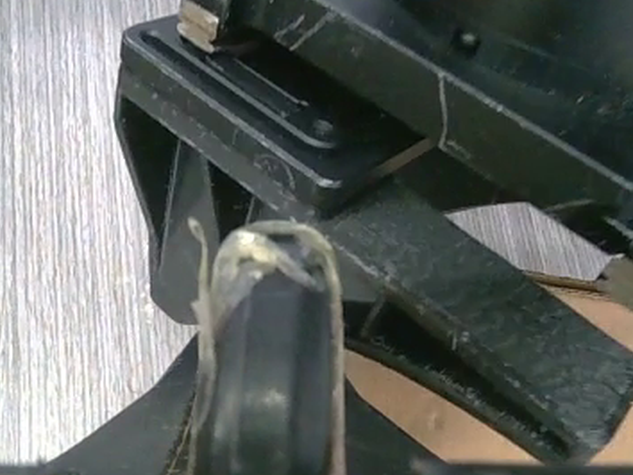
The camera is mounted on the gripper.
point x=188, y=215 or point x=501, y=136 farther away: point x=188, y=215
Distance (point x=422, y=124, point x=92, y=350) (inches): 6.8
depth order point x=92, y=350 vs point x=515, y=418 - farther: point x=92, y=350
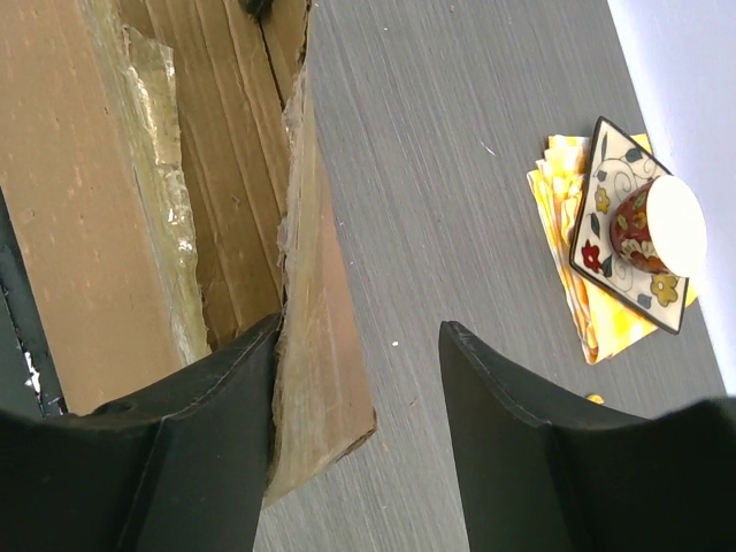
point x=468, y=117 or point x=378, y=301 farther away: point x=468, y=117
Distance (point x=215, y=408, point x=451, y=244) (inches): 15.0
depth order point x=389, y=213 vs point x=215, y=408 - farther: point x=389, y=213
